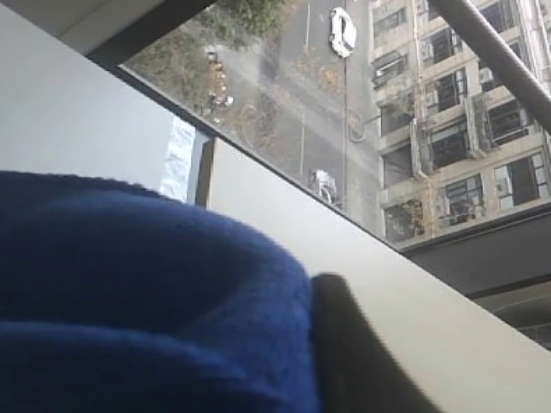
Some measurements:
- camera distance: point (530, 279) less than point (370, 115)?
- Yes.
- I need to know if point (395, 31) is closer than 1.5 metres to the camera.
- No.
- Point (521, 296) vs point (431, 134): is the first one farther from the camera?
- No.
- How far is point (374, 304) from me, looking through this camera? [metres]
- 1.01 metres.
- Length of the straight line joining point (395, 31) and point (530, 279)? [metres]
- 1.63 metres.
